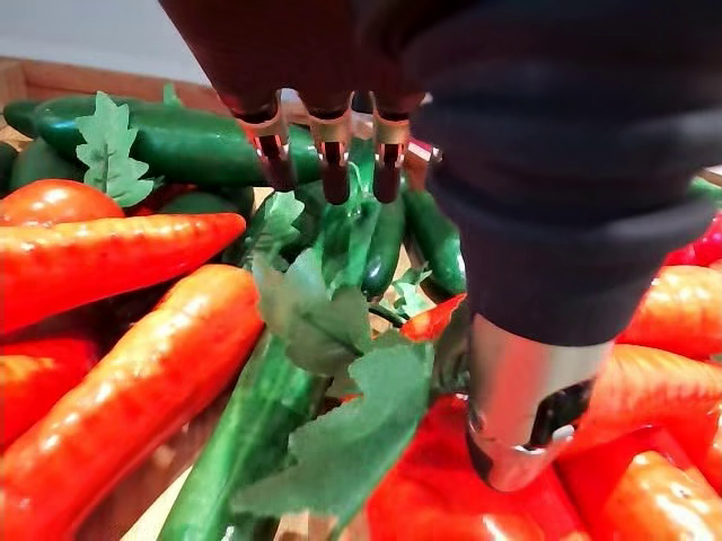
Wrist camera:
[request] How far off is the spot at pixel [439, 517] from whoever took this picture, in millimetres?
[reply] 94
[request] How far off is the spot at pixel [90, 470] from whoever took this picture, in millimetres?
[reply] 95
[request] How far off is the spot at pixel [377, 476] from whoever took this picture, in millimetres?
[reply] 85
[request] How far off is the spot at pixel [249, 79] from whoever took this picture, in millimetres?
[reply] 86
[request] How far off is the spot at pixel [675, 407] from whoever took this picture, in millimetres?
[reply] 100
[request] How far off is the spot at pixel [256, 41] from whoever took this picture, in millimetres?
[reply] 72
